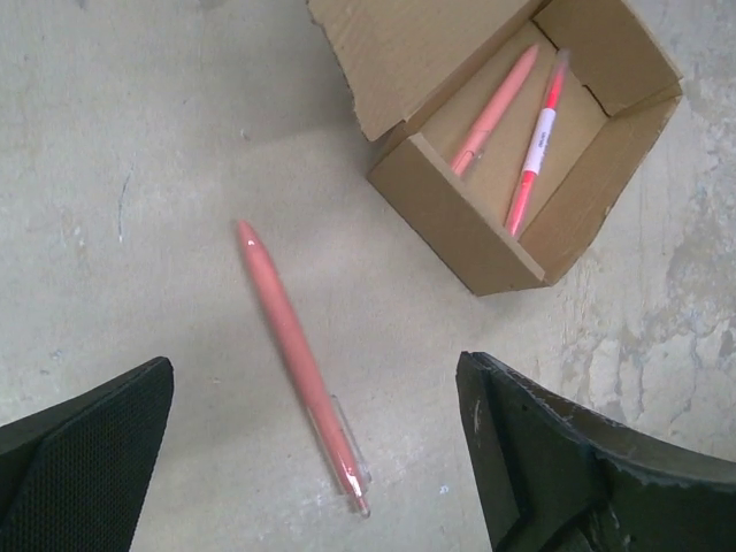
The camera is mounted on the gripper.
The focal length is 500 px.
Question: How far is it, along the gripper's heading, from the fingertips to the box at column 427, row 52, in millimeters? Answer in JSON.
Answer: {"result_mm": 135}

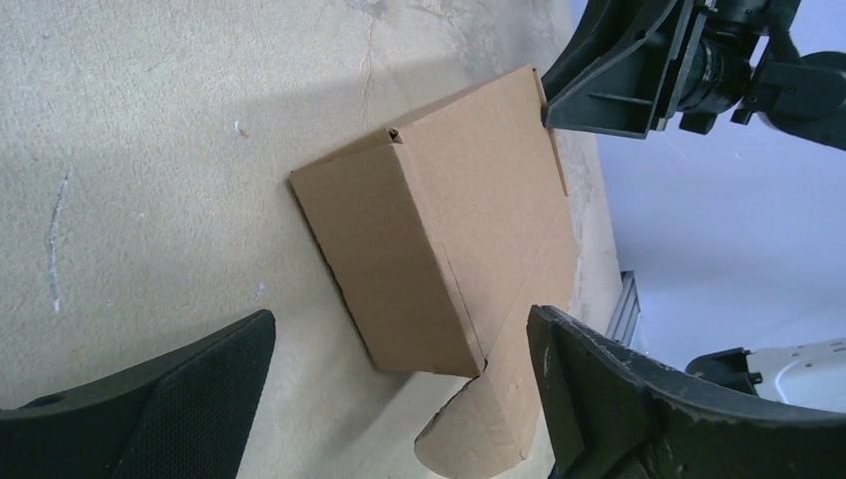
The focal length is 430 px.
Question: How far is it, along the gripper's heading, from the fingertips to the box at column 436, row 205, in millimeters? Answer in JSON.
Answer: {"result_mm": 27}

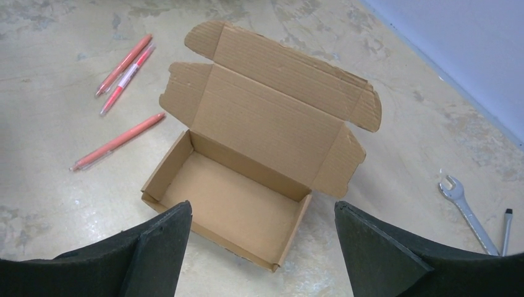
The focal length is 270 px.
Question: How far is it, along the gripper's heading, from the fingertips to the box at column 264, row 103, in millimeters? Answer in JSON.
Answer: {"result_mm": 192}

